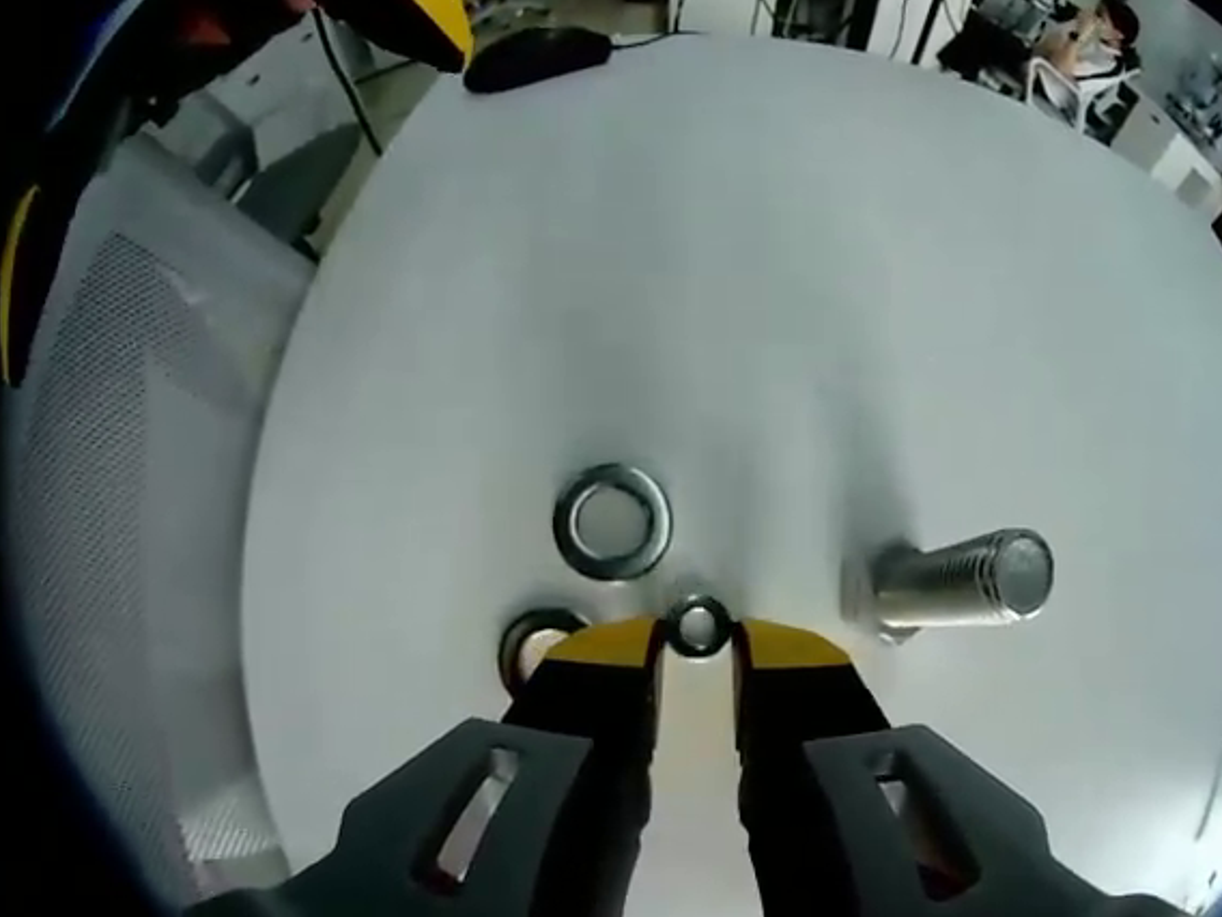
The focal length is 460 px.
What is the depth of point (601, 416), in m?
0.148
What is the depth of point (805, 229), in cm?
18.4
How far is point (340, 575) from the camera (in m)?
0.123
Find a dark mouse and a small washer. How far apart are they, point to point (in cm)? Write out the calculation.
Dark mouse: at (543, 52), depth ≈ 23.2 cm
Small washer: at (624, 478), depth ≈ 13.8 cm
Offset across the image ≈ 28.9 cm
Depth offset = 23.2 − 13.8 = 9.4 cm
Distance = √(offset across the image² + depth offset²) = √(28.9² + 9.4²) = 30.4 cm
